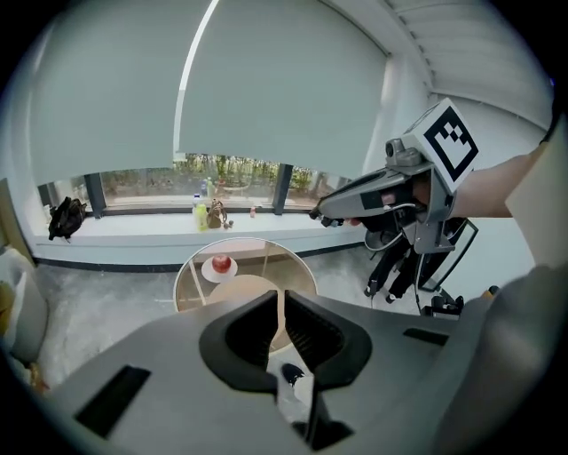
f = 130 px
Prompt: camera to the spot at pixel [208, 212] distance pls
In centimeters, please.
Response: That's 104.2cm.

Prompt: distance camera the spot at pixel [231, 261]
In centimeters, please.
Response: Roughly 59.5cm.

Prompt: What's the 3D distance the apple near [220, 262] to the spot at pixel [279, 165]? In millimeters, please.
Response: Straight line: 1088mm.

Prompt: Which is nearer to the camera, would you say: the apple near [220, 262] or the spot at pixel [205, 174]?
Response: That would be the apple near [220, 262].

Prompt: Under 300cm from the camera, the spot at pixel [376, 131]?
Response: yes

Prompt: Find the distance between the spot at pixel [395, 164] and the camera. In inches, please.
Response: 5.0in, roughly.

